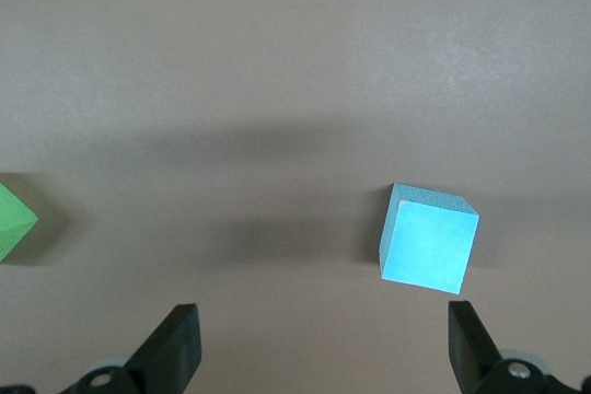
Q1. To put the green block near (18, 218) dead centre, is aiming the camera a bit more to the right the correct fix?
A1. no

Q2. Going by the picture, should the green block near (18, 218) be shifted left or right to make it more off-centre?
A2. left

